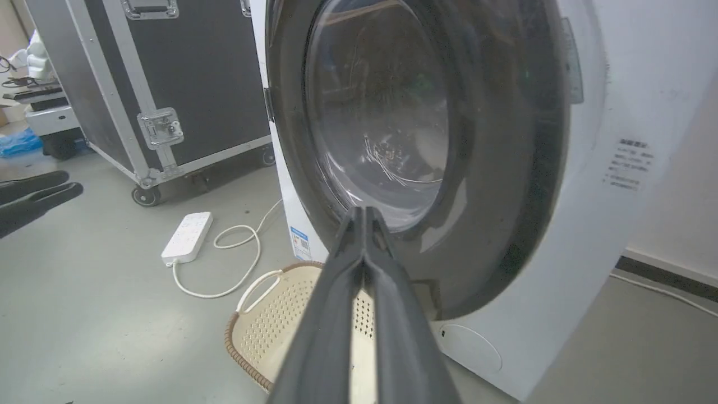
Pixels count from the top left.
The camera is separated from point (170, 265) by 85.1 centimeters.
The distance between the lens and point (319, 42) is 43.7 centimeters.
Going straight from point (77, 141) to point (127, 258) covers 140.4 centimeters.
A string stretched from point (319, 42) to point (217, 154) would measure 90.3 centimeters.
The estimated depth of point (312, 274) from the camera is 64.1 centimeters.
The camera is separated from point (127, 258) by 88.2 centimeters.
The estimated depth of point (217, 154) from the camera is 115.8 centimeters.
The camera sees point (77, 141) at a depth of 163.5 centimeters.
